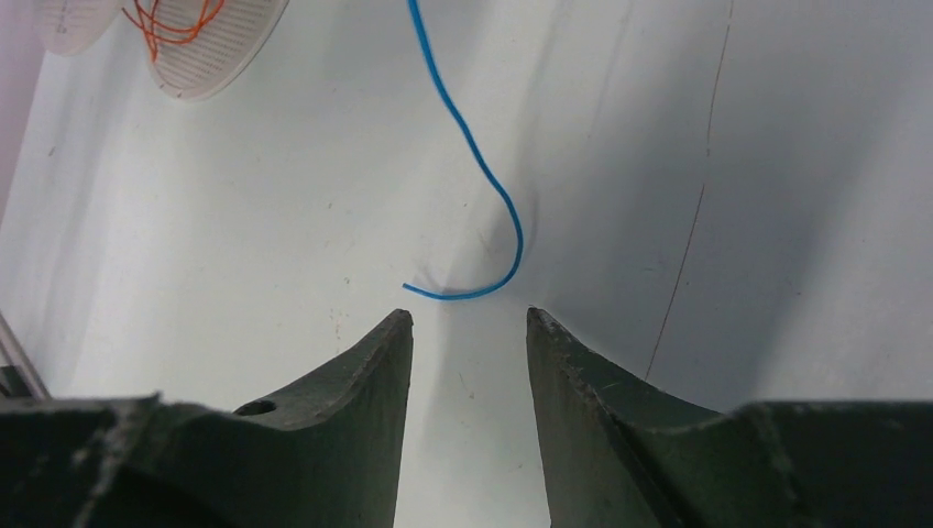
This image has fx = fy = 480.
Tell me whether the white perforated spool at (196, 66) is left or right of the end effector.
left
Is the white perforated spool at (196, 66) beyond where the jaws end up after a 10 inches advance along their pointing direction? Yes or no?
no
